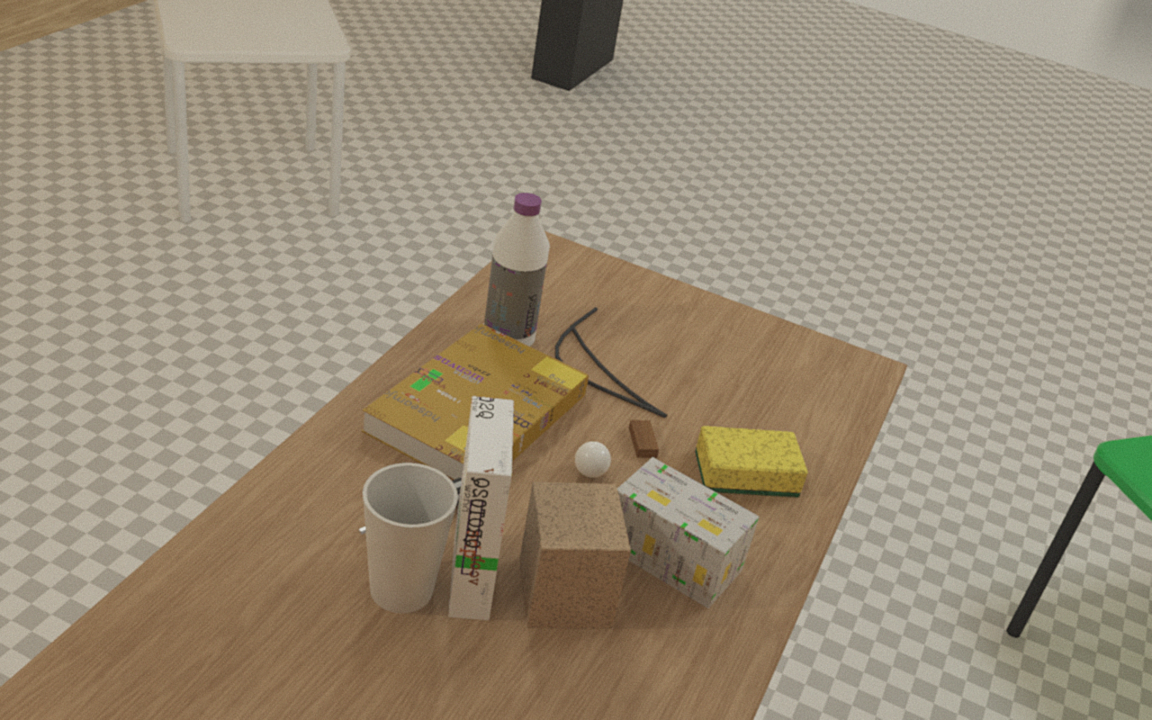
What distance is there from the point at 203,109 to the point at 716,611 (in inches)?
116.73

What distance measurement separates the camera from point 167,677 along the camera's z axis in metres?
0.97

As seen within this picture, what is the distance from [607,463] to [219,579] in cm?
39.1

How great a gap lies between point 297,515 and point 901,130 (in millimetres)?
3585

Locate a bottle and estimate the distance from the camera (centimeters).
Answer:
(517, 272), 133.8 centimeters

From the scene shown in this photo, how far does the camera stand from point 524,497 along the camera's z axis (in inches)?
47.23

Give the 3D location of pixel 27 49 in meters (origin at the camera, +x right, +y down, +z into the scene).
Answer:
(-1.703, -0.963, 3.771)

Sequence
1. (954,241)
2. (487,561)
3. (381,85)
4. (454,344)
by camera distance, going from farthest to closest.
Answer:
(381,85) > (954,241) > (454,344) > (487,561)

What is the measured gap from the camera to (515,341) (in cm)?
136.4

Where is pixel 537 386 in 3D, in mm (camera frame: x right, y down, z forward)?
(-41, 28, 1303)

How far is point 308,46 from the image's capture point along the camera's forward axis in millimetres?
2966

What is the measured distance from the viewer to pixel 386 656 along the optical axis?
3.330 feet

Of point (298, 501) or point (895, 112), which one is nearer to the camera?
point (298, 501)

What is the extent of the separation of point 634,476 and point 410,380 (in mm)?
282

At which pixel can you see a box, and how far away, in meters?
(573,555), 1.016 meters

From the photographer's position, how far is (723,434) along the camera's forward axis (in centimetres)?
127.1

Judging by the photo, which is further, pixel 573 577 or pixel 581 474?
pixel 581 474

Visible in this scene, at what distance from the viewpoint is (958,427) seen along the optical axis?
2873mm

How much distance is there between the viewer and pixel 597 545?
40.11 inches
